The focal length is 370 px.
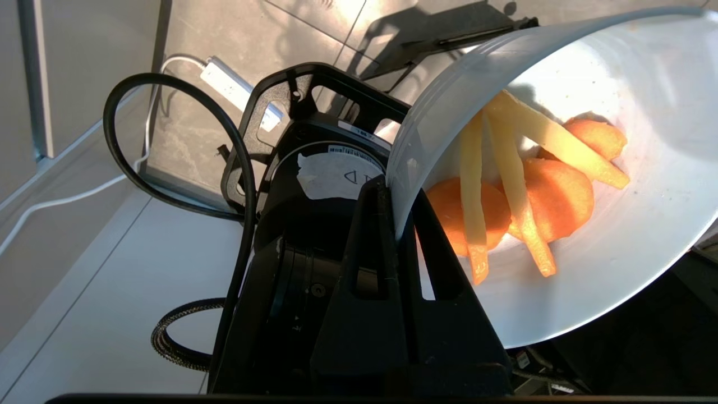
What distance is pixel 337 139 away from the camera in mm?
237

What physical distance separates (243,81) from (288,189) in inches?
31.91

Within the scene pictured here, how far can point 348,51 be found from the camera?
2.766ft

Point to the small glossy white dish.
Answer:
[639, 224]

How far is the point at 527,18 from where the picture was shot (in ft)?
2.484

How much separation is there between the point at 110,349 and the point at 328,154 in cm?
82.5

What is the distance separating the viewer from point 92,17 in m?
0.533

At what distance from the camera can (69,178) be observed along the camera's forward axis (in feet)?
2.124

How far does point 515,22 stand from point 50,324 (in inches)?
45.70

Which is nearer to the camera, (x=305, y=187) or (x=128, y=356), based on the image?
(x=305, y=187)

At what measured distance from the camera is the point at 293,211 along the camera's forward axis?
190 millimetres

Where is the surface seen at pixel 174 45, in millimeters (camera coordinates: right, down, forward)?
(-444, -389, 867)

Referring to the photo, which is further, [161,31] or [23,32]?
[161,31]

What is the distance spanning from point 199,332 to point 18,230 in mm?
452

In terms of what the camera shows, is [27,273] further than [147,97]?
No

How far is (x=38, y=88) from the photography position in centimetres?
48.0

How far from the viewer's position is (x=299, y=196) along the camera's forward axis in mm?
195

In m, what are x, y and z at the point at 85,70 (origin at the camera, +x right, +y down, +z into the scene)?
(-0.429, -0.216, 0.567)
